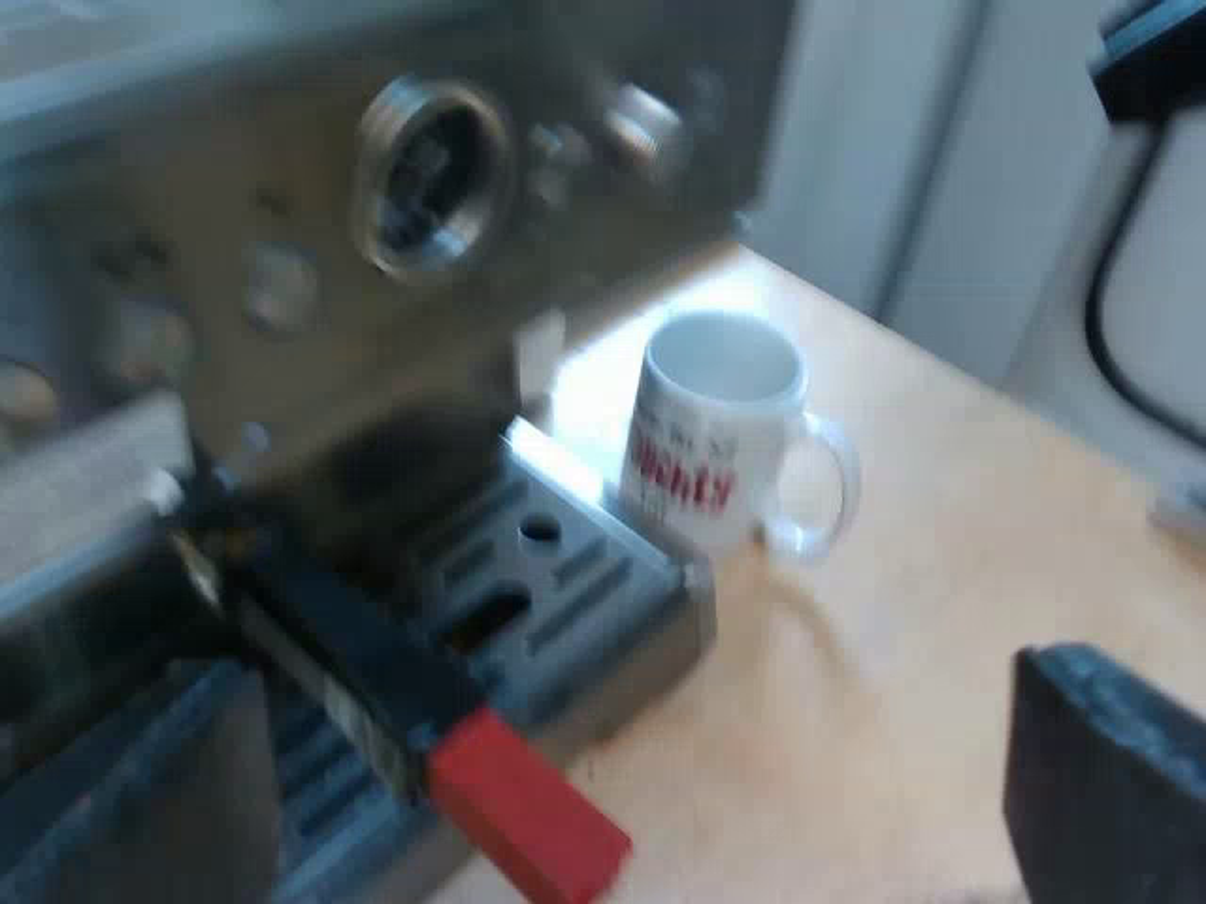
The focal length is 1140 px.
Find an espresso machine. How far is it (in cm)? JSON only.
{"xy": [304, 225], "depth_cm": 23.6}
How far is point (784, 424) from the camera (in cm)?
53.2
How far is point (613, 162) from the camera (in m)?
0.307
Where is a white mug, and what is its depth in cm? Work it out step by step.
Position in the image: (718, 419)
Edges: (633, 417), (856, 455)
Apparent size = √((856 − 633)² + (455 − 417)²) = 226 px
Actual size ≈ 10.7 cm
Distance from the camera = focal length × actual size ÷ apparent size = 1140 × 10.7 ÷ 226 = 54.0 cm
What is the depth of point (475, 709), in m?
0.262
